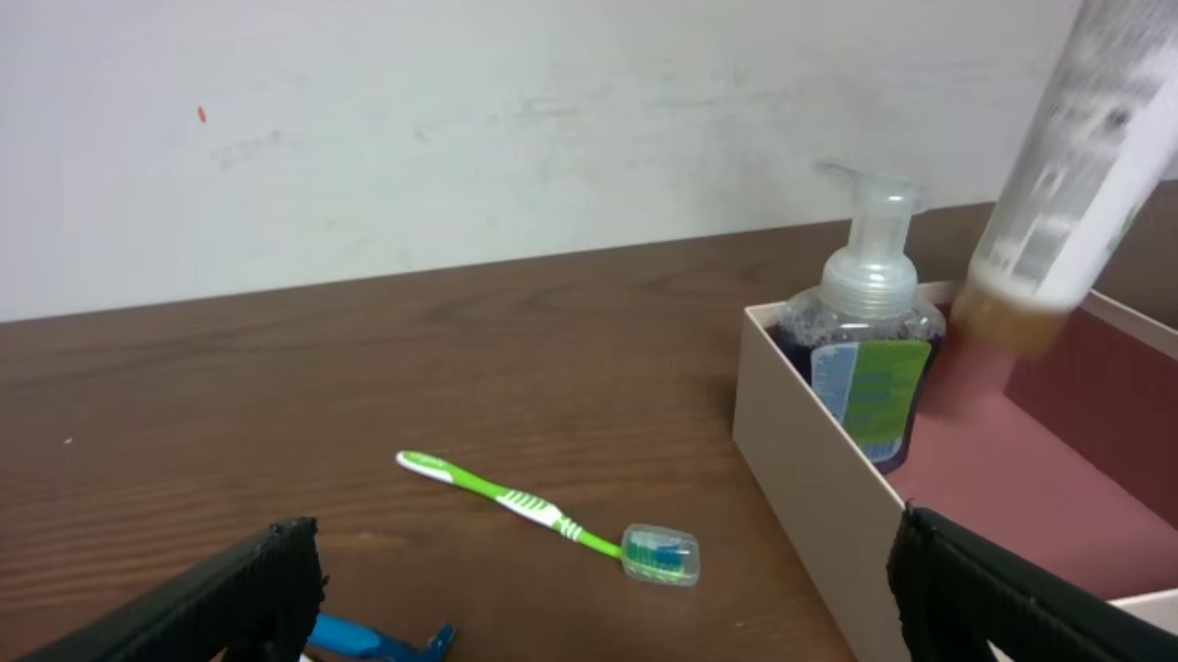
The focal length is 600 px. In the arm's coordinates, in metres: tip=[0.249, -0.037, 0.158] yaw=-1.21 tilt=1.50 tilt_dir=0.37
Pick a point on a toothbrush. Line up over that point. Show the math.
Toothbrush: at (656, 552)
Going straight down, the gripper lands: below the image
Gap right in the image: about 0.025 m
Gap up in the image: about 0.124 m
Image right, in the arm's axes = (cos(yaw), sin(yaw)) = (cos(-1.21), sin(-1.21)) = (0.353, -0.936)
Image up, in the arm's axes = (-sin(yaw), cos(yaw)) = (0.936, 0.353)
Move = gap right * image right + gap up * image up = 0.025 * (0.353, -0.936) + 0.124 * (0.936, 0.353) = (0.125, 0.020) m
Target = tip + move = (0.249, -0.037) + (0.125, 0.020) = (0.374, -0.017) m
Distance to move = sqrt(0.125^2 + 0.020^2) = 0.127 m
Lined up before moving (within 0.02 m)? 0.127 >= 0.02, so no
